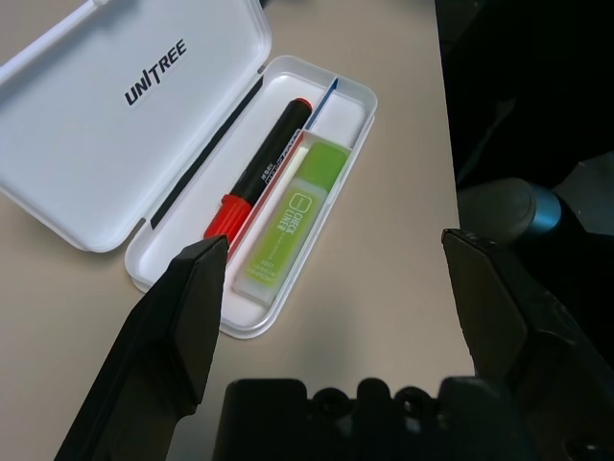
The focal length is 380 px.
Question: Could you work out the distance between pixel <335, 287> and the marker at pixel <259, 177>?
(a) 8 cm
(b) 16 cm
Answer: (a) 8 cm

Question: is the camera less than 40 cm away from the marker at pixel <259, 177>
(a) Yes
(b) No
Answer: (a) Yes

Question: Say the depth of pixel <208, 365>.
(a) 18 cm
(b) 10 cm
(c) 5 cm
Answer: (b) 10 cm

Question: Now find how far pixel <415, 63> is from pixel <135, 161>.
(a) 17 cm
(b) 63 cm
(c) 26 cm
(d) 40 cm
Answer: (c) 26 cm

